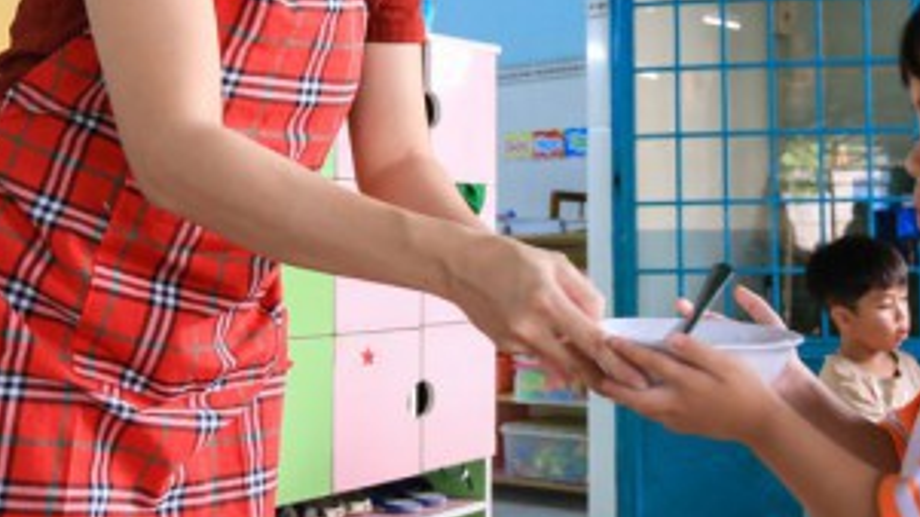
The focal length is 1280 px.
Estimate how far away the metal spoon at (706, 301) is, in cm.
118.4
